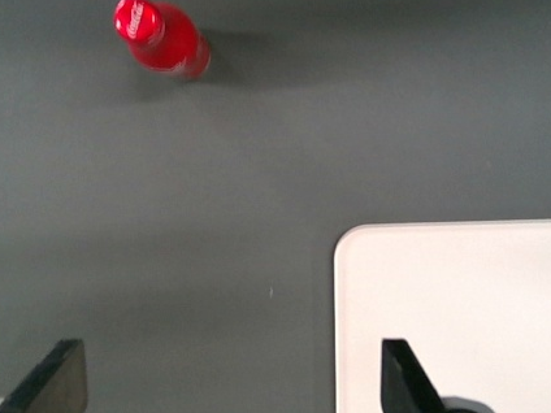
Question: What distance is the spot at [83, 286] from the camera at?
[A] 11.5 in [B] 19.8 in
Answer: [B] 19.8 in

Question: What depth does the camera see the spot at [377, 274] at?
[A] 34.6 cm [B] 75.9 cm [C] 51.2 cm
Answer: [C] 51.2 cm

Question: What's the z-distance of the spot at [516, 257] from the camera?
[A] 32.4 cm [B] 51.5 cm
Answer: [B] 51.5 cm

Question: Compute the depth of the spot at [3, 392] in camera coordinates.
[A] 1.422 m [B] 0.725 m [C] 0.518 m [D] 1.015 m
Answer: [C] 0.518 m

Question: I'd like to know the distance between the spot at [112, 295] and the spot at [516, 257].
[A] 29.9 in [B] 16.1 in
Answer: [B] 16.1 in

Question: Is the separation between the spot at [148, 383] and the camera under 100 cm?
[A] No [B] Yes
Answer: [B] Yes

